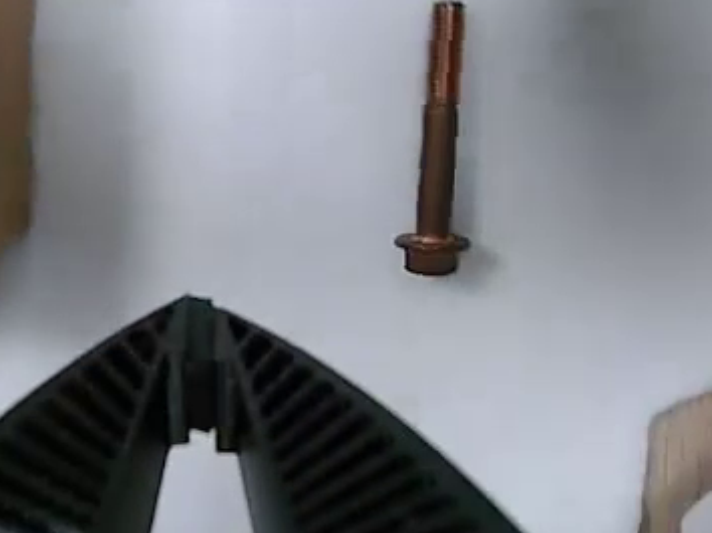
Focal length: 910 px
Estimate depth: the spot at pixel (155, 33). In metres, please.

0.259 m

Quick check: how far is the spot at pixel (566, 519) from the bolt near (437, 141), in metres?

0.116 m

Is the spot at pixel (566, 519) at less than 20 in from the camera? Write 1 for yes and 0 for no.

1

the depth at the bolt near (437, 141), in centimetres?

24.0 cm

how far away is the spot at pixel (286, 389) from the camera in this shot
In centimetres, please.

11.7 cm

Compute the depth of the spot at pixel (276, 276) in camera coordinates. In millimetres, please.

271 mm

